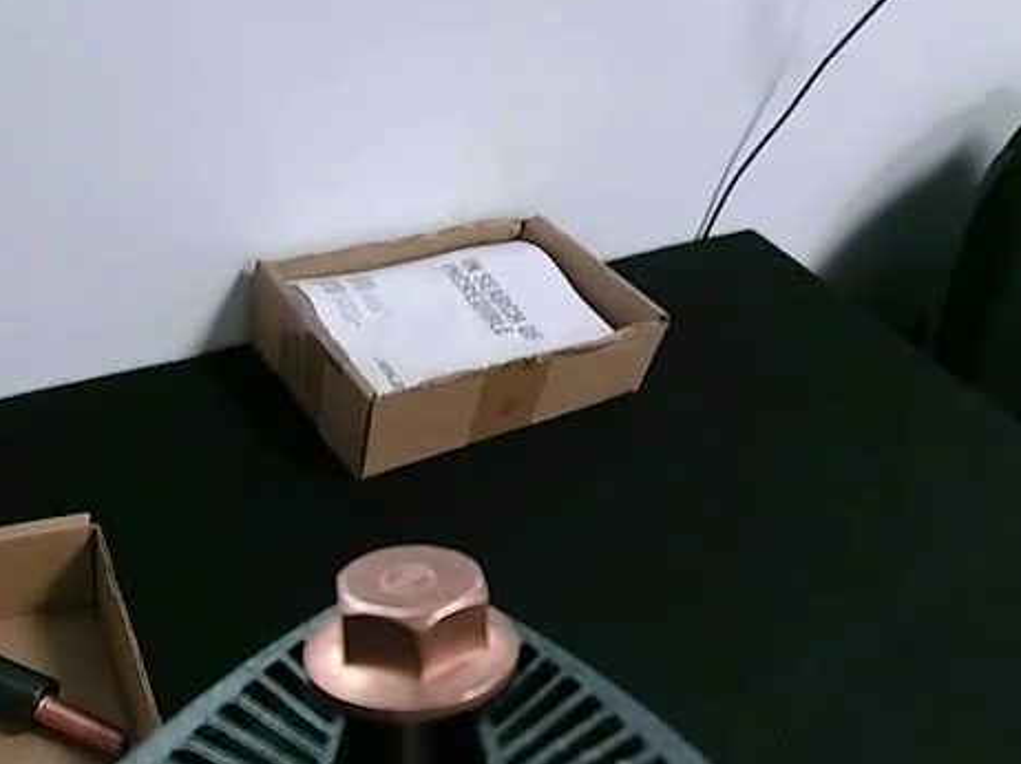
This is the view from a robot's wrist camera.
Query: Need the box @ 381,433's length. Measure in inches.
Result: 7.6 in
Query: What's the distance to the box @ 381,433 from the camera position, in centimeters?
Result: 42.7 cm
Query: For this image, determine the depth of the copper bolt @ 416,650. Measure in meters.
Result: 0.101 m
